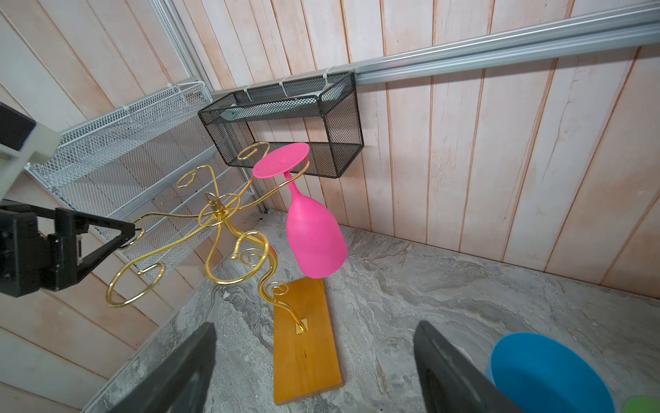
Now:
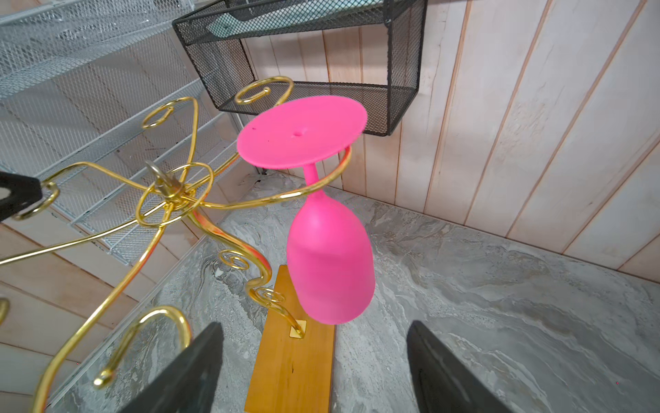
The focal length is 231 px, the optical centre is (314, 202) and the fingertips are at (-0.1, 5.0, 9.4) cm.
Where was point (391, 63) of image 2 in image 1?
[328, 128]
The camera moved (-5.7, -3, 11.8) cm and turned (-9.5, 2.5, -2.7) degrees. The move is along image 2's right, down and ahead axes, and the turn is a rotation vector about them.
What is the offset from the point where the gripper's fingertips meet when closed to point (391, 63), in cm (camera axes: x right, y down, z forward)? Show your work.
In image 1: (328, 128)
Lens distortion: small
Without the rotation = (328, 128) rotated by (9.5, -2.5, 2.7) degrees = (323, 84)
Disparity in x = 323 - 391 = -68 px
Pixels from centre = 323 - 314 = 9 px
Depth = (focal length × move right - pixels from centre × move ahead) / disparity = (231 × (-5.7) - 9 × 11.8) / (-68) = (-1316.7 - 106.2) / (-68) = -1422.9 / (-68) = 20.9 cm
Right of the camera ≈ 7.1 cm
Down from the camera ≈ -11.9 cm
From the fingertips = (right, down, depth) - fingertips = (7.1, -11.9, 20.9) - (-0.1, 5.0, 9.4) = (7.2, -16.9, 11.5) cm
Between the fingers? no
